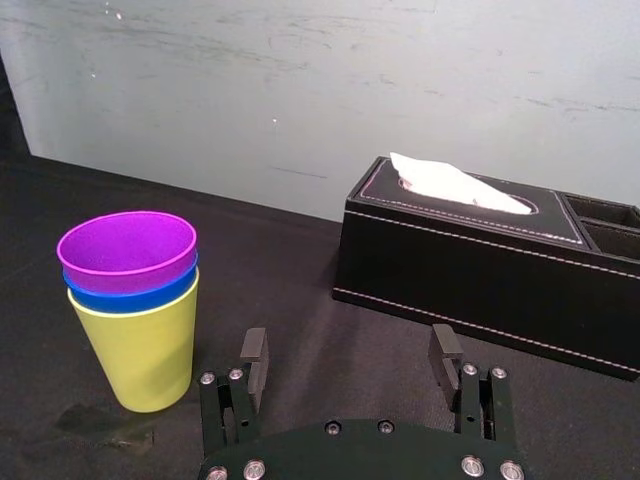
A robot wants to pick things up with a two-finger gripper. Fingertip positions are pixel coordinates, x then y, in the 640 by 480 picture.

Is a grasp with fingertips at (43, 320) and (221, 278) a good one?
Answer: Yes

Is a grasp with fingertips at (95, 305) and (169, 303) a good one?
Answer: No

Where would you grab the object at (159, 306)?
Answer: [[45, 304], [217, 273]]

